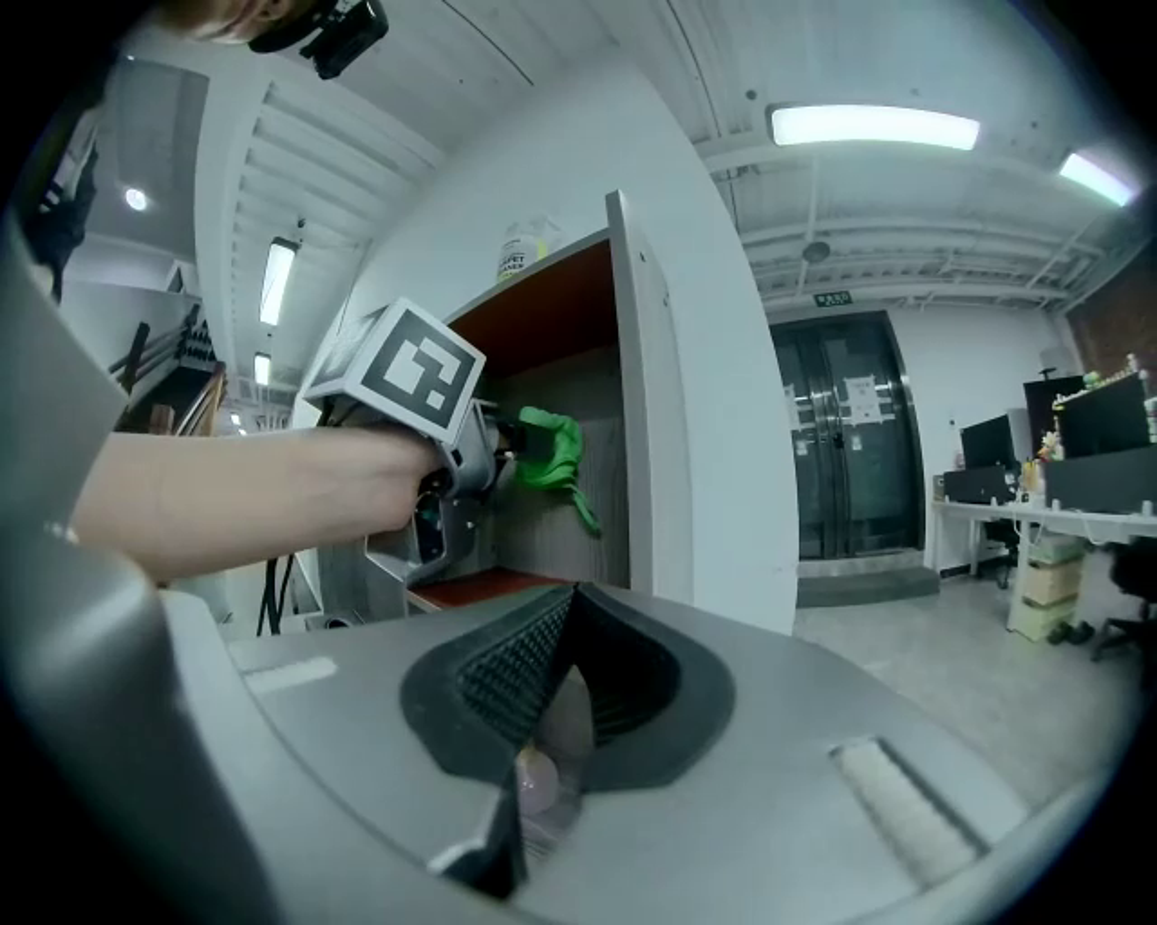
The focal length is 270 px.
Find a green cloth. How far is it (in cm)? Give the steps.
Pixel: (561, 474)
Edges: (518, 480), (577, 468)
Size in pixels = √((577 − 518)² + (480 − 468)²) = 60 px
Real size ≈ 6.1 cm
Distance from the camera = focal length × real size / size in pixels = 270 × 6.1 / 60 = 27.4 cm
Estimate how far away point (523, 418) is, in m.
0.271
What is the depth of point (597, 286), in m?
0.205
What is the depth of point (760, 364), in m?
0.214
